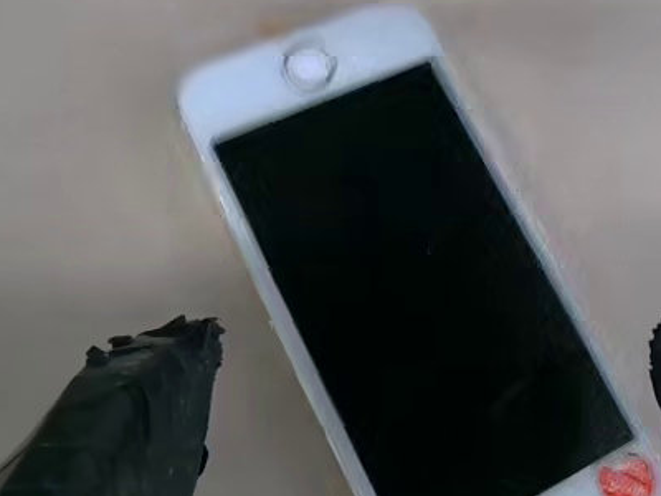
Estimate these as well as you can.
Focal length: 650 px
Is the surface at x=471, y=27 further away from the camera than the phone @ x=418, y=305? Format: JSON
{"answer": true}

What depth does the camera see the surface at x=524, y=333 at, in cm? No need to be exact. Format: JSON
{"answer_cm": 12}

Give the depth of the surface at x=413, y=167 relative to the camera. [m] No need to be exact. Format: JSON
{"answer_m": 0.13}

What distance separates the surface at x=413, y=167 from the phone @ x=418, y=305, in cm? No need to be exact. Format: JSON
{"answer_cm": 3}

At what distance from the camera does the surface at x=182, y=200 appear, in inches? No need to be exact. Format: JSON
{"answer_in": 5}

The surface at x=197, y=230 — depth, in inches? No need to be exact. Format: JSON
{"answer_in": 5}

